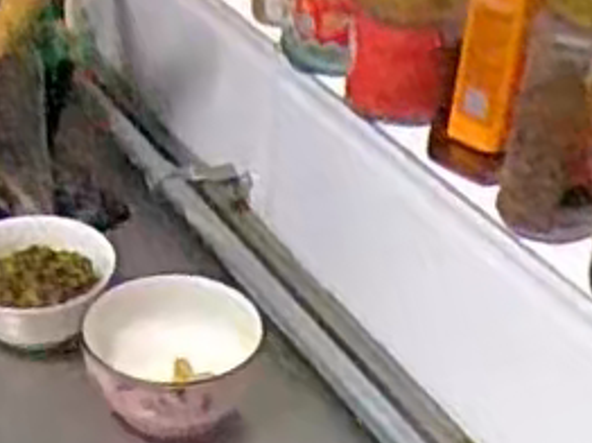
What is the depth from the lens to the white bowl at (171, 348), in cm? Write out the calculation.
Edge pixels: (81, 350), (261, 350)
True span parallel to the image plane ~ 13.7 cm
Span in the image = 261 - 81 = 180 px
Focal length ~ 1290 px
Distance = focal length * true span / span in the image = 1290 * 13.7 / 180 = 98.2 cm
